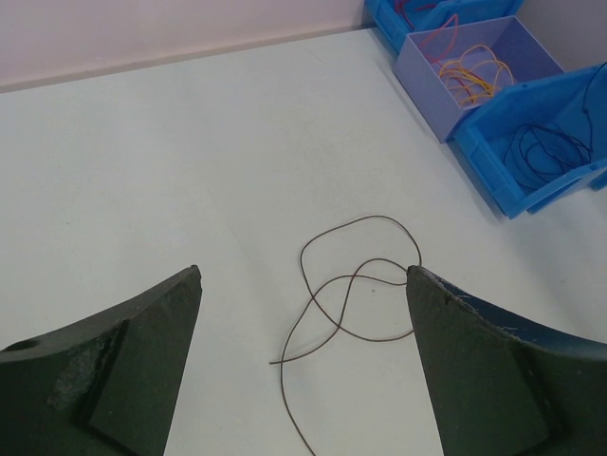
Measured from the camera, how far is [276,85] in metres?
0.596

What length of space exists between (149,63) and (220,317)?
441 millimetres

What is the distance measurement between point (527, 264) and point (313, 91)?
1.346ft

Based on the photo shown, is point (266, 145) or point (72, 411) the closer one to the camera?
point (72, 411)

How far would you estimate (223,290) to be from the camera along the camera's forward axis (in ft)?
1.433

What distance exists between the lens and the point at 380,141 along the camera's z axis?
570mm

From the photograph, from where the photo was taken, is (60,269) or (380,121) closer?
(60,269)

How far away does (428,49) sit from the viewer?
62.4 centimetres

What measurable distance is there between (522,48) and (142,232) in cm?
68.5

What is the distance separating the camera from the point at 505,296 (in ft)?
1.565

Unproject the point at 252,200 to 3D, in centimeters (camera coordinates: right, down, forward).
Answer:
(-7.2, -4.0, 49.6)

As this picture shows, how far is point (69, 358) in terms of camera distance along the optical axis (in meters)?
0.068

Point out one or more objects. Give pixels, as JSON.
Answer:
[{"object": "cable", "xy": [353, 275]}]

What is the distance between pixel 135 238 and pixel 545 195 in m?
0.513

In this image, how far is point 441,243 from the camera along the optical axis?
50.1cm

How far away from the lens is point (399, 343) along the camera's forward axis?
43.4cm

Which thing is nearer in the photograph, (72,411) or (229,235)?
(72,411)

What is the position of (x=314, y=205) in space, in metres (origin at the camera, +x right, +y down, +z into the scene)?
(0.010, -0.034, 0.503)
